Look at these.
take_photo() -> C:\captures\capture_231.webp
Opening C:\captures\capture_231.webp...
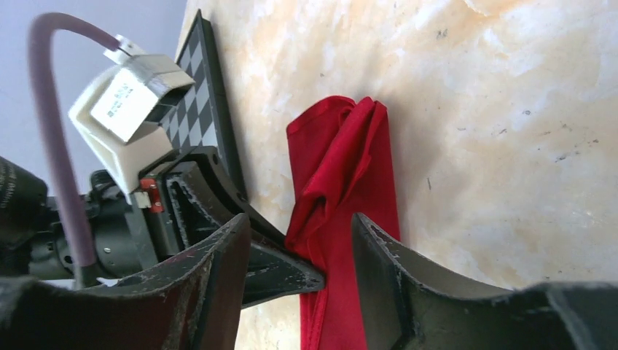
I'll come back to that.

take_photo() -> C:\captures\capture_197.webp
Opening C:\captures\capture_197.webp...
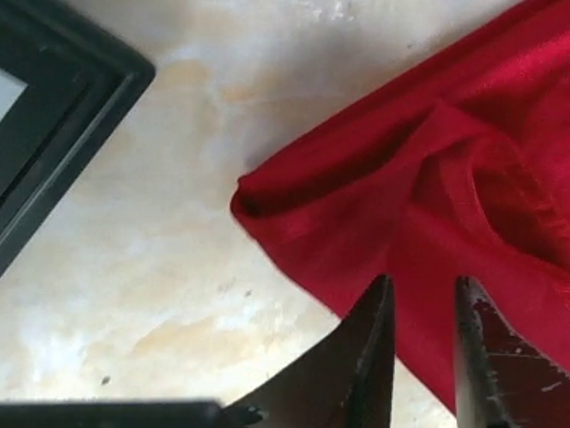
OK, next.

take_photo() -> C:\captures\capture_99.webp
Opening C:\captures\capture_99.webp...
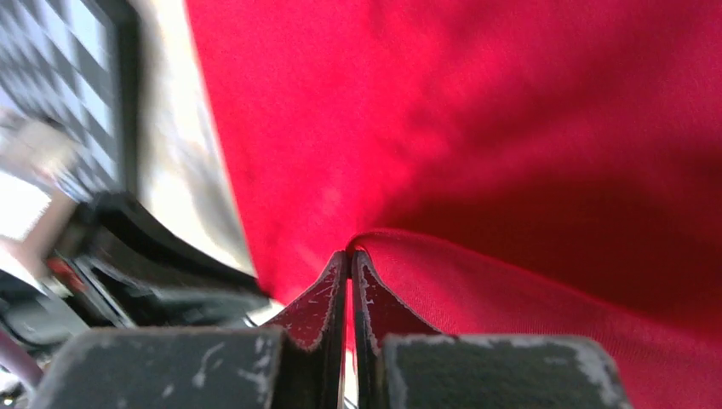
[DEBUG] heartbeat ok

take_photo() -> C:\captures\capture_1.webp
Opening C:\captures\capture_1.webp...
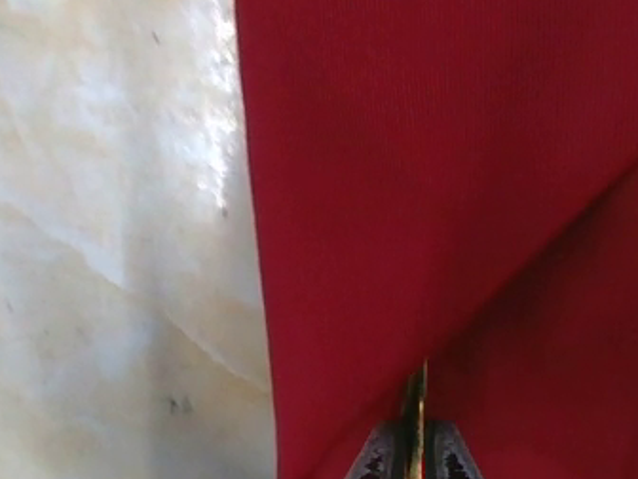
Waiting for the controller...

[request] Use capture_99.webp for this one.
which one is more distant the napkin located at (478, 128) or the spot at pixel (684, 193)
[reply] napkin located at (478, 128)
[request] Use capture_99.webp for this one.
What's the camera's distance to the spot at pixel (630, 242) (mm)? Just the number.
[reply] 112
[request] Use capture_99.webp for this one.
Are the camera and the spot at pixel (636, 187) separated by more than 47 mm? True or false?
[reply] true
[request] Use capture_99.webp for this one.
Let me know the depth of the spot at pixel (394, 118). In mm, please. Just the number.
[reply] 143
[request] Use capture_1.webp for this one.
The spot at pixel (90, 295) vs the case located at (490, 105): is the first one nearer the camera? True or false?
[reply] false
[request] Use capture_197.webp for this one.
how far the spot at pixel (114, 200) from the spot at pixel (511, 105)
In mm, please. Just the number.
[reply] 103
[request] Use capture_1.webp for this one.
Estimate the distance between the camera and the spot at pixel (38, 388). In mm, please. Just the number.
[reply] 202
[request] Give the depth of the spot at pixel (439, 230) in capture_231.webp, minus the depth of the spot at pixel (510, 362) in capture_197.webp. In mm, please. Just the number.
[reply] 76
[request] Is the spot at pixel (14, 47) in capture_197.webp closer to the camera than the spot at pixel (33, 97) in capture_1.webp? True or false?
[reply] true
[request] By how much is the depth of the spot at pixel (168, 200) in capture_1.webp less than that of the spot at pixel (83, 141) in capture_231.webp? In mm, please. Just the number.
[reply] 447
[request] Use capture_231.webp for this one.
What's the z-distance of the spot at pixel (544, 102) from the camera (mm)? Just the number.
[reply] 134
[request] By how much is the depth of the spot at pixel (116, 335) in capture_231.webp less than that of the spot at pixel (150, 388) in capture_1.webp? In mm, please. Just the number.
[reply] 139
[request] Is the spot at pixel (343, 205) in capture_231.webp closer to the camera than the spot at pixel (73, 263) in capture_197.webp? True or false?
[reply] false
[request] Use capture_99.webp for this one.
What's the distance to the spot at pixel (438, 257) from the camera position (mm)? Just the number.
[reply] 157
